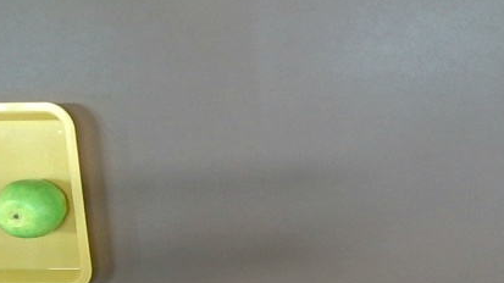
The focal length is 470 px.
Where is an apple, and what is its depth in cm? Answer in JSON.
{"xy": [32, 207], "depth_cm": 59.3}
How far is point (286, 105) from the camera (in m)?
0.616
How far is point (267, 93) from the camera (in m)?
0.614
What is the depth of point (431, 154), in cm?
61.9
